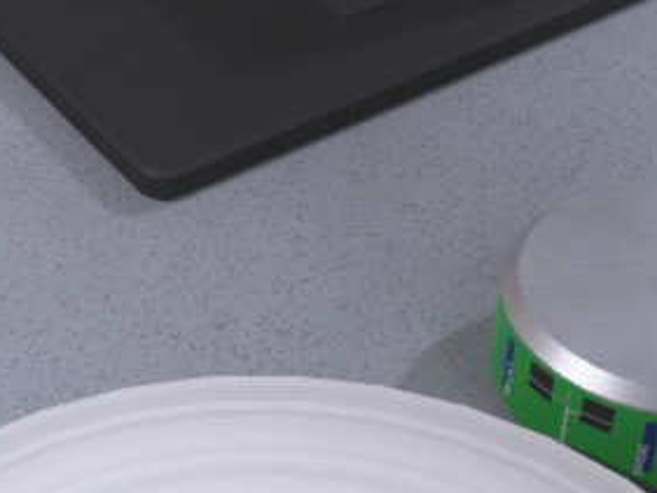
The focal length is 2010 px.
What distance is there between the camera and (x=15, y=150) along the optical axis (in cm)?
59.8

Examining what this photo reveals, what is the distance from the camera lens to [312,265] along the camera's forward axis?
0.56 metres

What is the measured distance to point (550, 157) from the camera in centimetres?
60.5

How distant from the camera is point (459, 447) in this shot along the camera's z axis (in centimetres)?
48.9

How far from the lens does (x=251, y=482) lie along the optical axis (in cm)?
48.5
